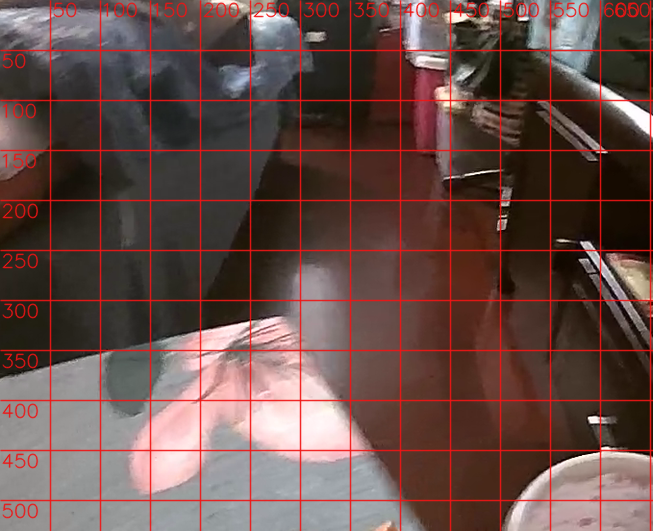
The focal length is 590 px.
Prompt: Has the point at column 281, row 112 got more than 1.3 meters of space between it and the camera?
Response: Yes.

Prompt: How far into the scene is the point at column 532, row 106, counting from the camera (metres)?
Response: The point at column 532, row 106 sits 1.26 meters from the camera.

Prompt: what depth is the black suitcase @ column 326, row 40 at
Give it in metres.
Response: From where the picture was taken, the black suitcase @ column 326, row 40 is about 2.62 meters away.

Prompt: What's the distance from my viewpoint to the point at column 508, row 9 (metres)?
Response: The depth of the point at column 508, row 9 is 1.68 meters.

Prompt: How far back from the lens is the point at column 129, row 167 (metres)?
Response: From the viewpoint of this photo, the point at column 129, row 167 is 0.56 meters away.

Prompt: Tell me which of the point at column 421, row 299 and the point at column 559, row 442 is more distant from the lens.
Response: Comparing the point at column 421, row 299 with the point at column 559, row 442, the object at greater depth is the point at column 421, row 299.

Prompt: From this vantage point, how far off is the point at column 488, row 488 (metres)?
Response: The point at column 488, row 488 sits 0.96 meters from the camera.

